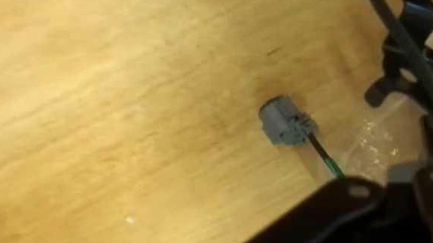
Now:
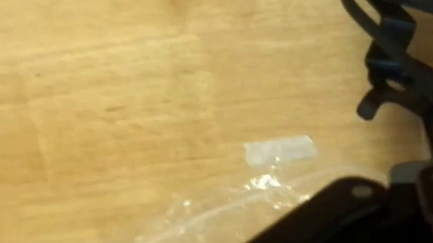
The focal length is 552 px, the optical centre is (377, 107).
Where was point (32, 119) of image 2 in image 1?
[204, 86]
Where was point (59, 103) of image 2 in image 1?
[225, 62]
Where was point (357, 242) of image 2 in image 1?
on the gripper
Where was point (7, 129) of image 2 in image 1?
[183, 103]
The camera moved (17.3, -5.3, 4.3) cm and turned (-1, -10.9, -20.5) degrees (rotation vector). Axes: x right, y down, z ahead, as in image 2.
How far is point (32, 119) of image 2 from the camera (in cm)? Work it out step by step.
Same point in image 1: (204, 86)
Lens distortion: small
With the camera's turn undone = (204, 86) rotated by (1, 10.9, 20.5) degrees = (331, 39)
Shift in x = 331 - 32 = 299 px
Pixels from centre = 331 - 377 = -46 px
Depth = (focal length · move right - pixels from centre · move ahead) / shift = (552 · 17.3 - (-46) · 4.3) / 299 = (9549.6 - (-197.8)) / 299 = 9747.4 / 299 = 32.6 cm
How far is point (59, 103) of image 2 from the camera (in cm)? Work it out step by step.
Same point in image 1: (225, 62)
Lens distortion: small
With the camera's turn undone = (225, 62) rotated by (1, 10.9, 20.5) degrees = (357, 23)
Shift in x = 357 - 59 = 298 px
Pixels from centre = 357 - 377 = -20 px
Depth = (focal length · move right - pixels from centre · move ahead) / shift = (552 · 17.3 - (-20) · 4.3) / 298 = (9549.6 - (-86)) / 298 = 9635.6 / 298 = 32.3 cm
